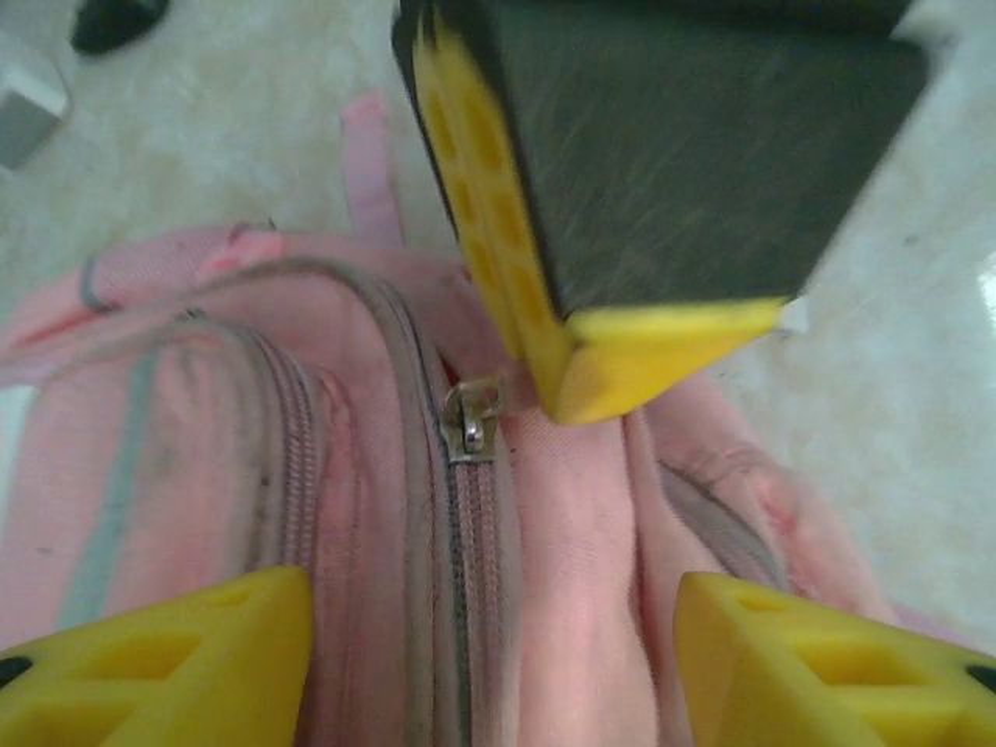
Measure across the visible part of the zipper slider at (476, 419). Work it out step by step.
Real span ≈ 1.1 cm
Opposite edges: (442, 419), (495, 419)
Apparent span = 495 − 442 = 53 px
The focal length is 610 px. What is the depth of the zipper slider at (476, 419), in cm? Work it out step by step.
Distance = focal length × real span / apparent span = 610 × 1.1 / 53 = 12.7 cm
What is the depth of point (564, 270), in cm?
7.0
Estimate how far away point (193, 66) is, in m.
0.420
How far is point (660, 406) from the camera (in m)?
0.176
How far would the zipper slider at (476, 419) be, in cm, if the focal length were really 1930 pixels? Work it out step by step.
Distance = focal length × real span / apparent span = 1930 × 1.1 / 53 = 40.1 cm
